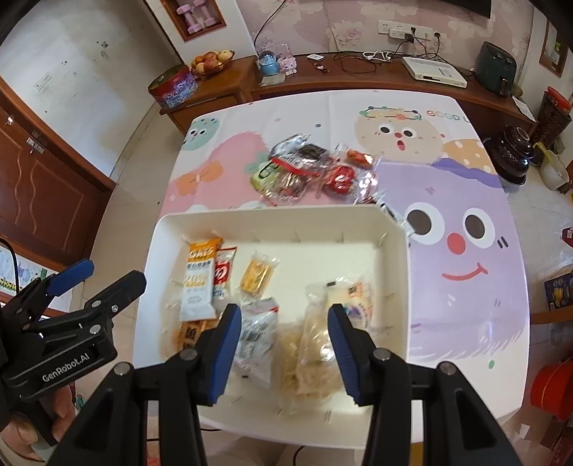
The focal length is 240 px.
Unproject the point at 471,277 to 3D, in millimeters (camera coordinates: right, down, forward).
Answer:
(257, 57, 243)

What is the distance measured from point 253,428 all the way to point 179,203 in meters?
0.390

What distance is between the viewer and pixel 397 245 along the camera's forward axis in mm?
224

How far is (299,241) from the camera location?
316 millimetres

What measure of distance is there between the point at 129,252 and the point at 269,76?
137.2cm

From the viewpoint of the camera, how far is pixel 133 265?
1.232 m

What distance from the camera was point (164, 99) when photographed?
915 millimetres

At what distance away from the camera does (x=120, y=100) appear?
1557 mm

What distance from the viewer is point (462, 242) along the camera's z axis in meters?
0.265

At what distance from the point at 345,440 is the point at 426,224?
0.290 metres

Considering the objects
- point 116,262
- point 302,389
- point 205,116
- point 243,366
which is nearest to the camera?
point 302,389

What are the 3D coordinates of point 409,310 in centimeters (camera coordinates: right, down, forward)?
(10.9, 6.7, 17.7)

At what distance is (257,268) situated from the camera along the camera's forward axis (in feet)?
0.997

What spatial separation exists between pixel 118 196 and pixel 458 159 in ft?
7.006

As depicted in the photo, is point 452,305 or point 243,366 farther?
point 452,305

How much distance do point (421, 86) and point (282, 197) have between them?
1060mm

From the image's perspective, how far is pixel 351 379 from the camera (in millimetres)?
70

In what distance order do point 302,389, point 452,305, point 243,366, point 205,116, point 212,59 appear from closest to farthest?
point 302,389 < point 243,366 < point 452,305 < point 205,116 < point 212,59

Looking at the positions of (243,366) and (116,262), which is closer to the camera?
(243,366)

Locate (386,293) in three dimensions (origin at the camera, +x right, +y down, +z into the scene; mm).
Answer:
(121, 71, 256)

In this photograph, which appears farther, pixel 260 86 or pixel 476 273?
pixel 260 86

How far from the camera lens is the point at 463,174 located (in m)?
0.304

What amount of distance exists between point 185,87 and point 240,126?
0.786 metres
